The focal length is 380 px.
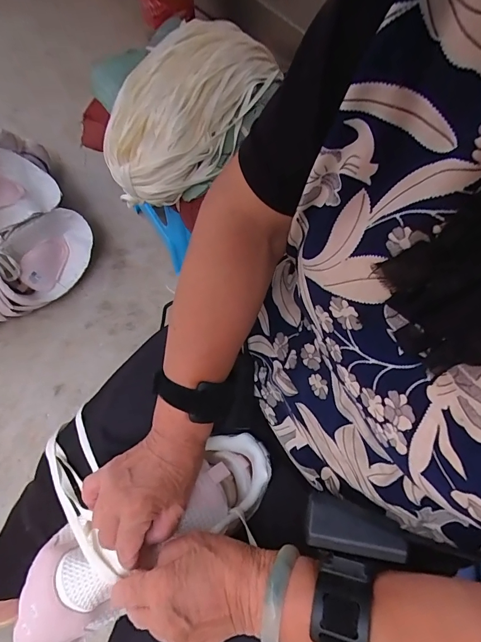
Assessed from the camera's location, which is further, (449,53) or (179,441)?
(179,441)

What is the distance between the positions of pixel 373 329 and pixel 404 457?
0.082 meters

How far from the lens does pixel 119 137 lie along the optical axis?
0.581m

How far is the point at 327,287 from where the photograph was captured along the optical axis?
243 mm

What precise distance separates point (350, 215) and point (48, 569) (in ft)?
1.226

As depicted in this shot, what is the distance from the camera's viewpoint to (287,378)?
12.67 inches

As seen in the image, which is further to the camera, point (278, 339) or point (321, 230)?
point (278, 339)

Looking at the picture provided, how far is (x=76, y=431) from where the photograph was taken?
0.413 m

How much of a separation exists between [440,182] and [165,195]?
492 millimetres

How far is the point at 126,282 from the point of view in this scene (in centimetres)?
88.5

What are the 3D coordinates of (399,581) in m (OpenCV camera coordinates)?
(0.107, 0.176, 0.254)

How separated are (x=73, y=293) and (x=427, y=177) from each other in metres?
0.826

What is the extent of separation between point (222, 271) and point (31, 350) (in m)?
0.675

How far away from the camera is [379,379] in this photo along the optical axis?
9.34 inches

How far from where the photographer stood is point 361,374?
0.246 meters

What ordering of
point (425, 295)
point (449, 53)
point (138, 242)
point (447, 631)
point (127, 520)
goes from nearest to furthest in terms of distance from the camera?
1. point (449, 53)
2. point (425, 295)
3. point (447, 631)
4. point (127, 520)
5. point (138, 242)

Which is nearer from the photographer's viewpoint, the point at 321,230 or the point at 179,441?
the point at 321,230

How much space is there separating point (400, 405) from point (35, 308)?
78.5cm

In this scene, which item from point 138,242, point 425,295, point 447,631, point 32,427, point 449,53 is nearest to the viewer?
point 449,53

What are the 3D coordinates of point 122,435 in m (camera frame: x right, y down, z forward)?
(-0.122, 0.118, 0.389)

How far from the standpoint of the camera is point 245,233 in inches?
10.94

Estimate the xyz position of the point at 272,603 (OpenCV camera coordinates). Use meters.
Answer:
(0.022, 0.191, 0.255)

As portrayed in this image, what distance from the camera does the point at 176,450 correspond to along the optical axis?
32.1cm
